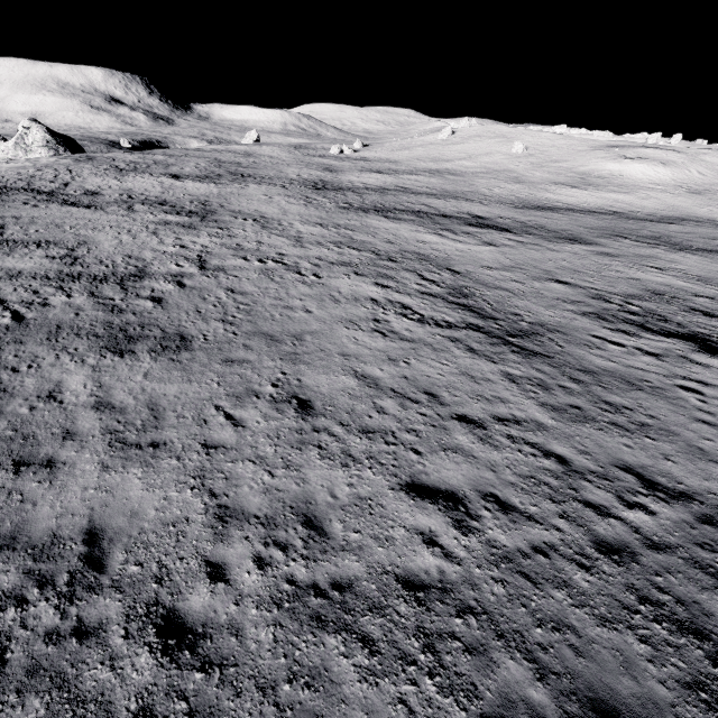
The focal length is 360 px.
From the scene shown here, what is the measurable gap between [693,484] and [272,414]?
1109 centimetres

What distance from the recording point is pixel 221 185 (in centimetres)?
4522

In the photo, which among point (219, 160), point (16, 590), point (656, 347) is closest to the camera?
point (16, 590)

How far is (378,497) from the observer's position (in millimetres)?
8164

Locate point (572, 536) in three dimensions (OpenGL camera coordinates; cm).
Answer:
(451, -375, -758)

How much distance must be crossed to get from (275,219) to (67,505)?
28394 millimetres

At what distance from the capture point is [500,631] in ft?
19.5

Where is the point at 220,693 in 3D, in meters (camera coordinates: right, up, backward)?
(-1.98, -4.78, -5.12)

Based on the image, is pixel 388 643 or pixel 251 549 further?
pixel 251 549

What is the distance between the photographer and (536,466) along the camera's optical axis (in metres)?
9.23

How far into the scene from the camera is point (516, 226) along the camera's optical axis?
1405 inches

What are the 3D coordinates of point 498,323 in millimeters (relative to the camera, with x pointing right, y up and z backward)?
(6438, 1629, -16547)

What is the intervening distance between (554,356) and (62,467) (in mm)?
16127

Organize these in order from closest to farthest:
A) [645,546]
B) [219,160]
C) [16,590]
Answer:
[16,590]
[645,546]
[219,160]

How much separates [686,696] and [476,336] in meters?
11.7

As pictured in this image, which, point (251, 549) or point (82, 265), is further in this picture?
point (82, 265)

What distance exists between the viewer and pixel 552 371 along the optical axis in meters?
13.3

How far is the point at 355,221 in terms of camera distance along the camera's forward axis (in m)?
32.7

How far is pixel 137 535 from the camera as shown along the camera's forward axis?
7.11 metres

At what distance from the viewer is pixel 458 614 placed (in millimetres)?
6160

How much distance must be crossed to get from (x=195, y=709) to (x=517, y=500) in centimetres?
697

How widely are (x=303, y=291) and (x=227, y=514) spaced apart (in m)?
12.7
